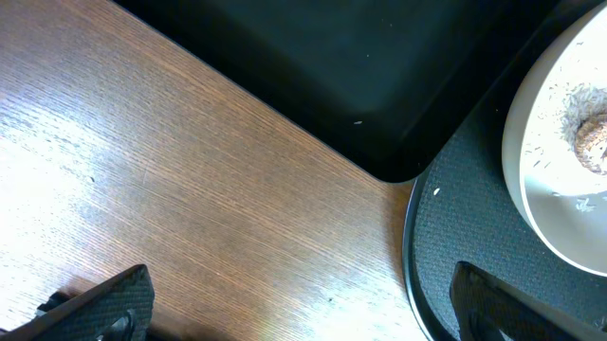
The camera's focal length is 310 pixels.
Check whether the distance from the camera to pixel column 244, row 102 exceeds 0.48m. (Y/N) N
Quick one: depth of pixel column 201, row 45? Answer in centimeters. 21cm or so.
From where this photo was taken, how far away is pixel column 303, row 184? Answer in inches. About 10in from the camera.
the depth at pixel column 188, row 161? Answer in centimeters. Approximately 24cm.
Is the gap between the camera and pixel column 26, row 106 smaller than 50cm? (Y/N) Y
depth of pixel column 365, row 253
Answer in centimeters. Its depth is about 26cm.
